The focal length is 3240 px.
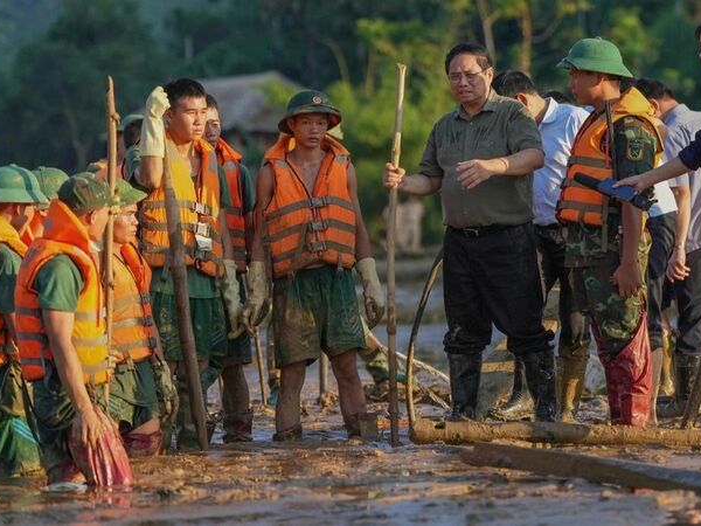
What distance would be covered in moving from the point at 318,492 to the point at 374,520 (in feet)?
4.21

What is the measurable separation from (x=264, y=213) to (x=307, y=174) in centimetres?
32

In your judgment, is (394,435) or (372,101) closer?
(394,435)

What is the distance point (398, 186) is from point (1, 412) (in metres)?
2.61

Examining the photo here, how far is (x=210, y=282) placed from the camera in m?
17.8

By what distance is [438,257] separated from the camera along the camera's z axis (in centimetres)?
1797

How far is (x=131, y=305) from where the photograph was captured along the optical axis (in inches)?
627

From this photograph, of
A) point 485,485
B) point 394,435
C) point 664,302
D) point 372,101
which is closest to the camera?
point 485,485

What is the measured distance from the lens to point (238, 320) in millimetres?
17692

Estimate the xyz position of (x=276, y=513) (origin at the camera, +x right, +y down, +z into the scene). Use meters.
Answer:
(-0.30, 1.03, 13.25)

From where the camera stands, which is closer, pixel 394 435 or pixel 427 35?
pixel 394 435

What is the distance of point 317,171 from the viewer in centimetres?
1786

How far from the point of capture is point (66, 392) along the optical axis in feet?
47.7

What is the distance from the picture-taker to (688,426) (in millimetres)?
16738

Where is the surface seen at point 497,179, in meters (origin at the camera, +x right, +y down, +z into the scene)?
(0.80, -0.45, 17.60)

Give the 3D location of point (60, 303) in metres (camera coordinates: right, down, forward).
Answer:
(-1.28, 0.18, 14.26)

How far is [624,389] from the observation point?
16942mm

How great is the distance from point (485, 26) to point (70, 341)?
60940 millimetres

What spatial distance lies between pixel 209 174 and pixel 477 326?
170 centimetres

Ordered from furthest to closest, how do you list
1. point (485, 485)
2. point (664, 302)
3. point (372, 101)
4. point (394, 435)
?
1. point (372, 101)
2. point (664, 302)
3. point (394, 435)
4. point (485, 485)

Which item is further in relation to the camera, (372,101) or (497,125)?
(372,101)

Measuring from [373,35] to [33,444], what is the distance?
6366 centimetres

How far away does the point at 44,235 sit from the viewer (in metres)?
14.7
